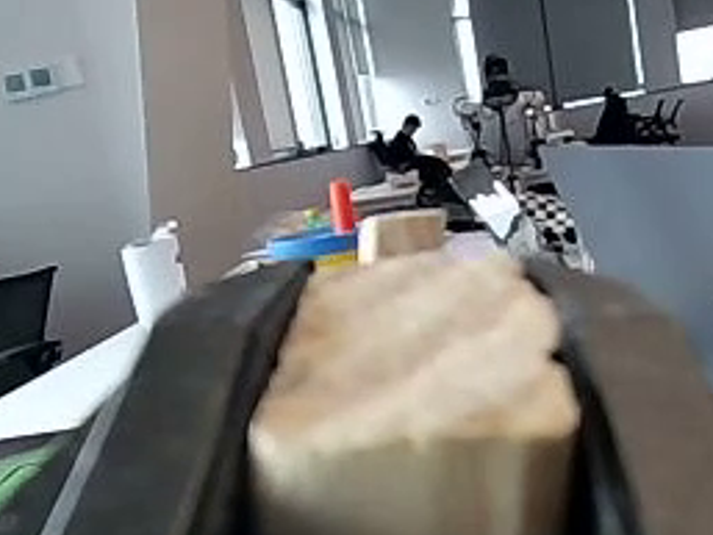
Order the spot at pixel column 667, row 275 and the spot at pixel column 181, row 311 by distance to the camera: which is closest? The spot at pixel column 181, row 311
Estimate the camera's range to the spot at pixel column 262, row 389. 7.1 centimetres
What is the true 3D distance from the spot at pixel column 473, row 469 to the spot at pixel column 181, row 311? 3.1 centimetres
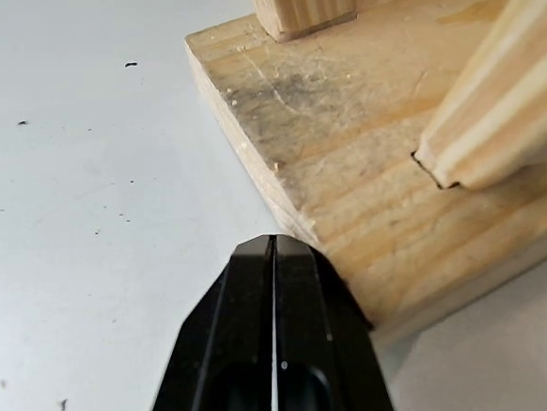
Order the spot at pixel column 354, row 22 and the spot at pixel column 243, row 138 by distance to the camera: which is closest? The spot at pixel column 243, row 138
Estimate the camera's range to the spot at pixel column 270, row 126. 10.5 centimetres
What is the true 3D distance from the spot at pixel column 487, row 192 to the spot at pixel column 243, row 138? 7.8 centimetres
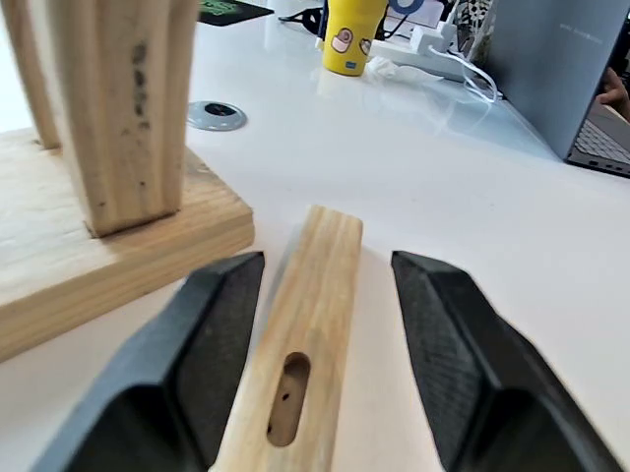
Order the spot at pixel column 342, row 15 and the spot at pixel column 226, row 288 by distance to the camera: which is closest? The spot at pixel column 226, row 288
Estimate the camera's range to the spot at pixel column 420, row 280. 7.9 centimetres
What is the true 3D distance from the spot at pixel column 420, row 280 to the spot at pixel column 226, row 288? 5.0 centimetres
